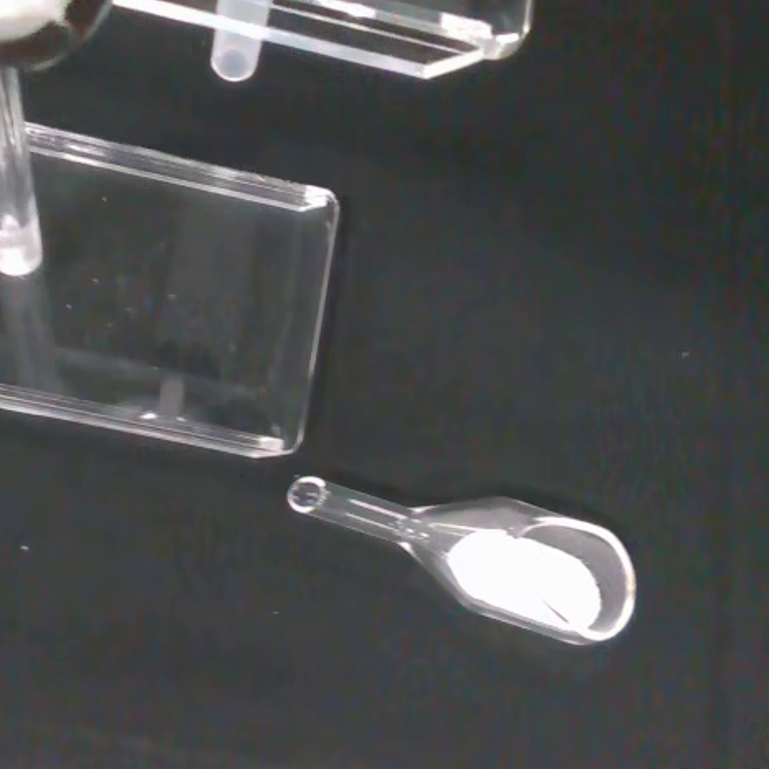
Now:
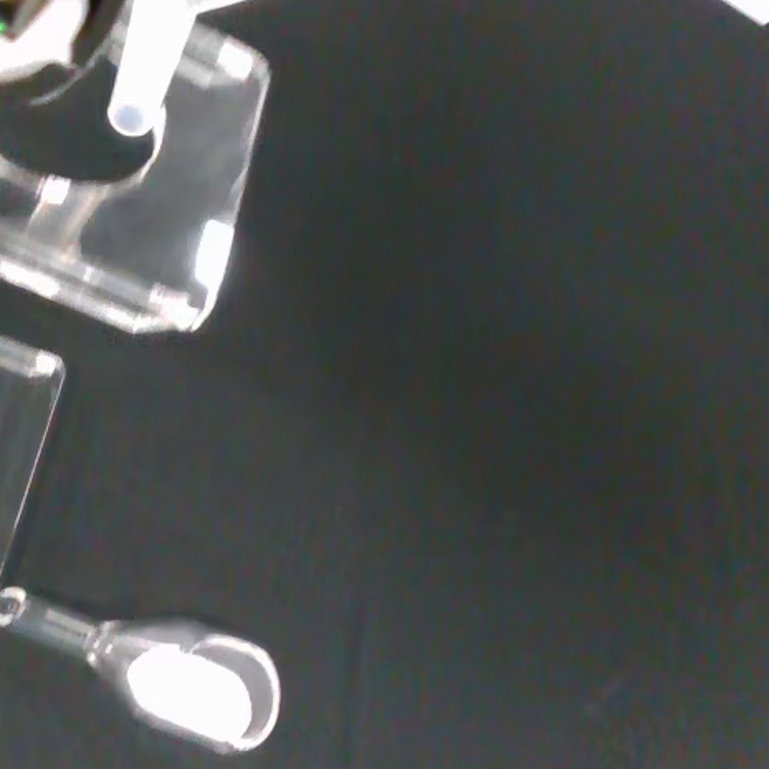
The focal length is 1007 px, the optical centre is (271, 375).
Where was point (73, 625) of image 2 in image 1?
[381, 511]
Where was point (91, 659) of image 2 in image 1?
[405, 544]
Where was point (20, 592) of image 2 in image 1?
[318, 480]
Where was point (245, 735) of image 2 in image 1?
[596, 624]
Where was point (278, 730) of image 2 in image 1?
[637, 618]
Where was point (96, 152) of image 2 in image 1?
out of view
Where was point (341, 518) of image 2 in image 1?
[690, 370]
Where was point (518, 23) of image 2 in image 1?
out of view
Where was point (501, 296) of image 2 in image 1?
out of view
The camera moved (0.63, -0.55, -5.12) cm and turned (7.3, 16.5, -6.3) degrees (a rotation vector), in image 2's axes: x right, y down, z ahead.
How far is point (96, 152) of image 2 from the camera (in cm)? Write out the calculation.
Same point in image 1: out of view, so can't triangulate
Estimated depth ≈ 44.7 cm
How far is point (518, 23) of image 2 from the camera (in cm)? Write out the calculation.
Same point in image 1: out of view, so can't triangulate
Estimated depth ≈ 64.3 cm
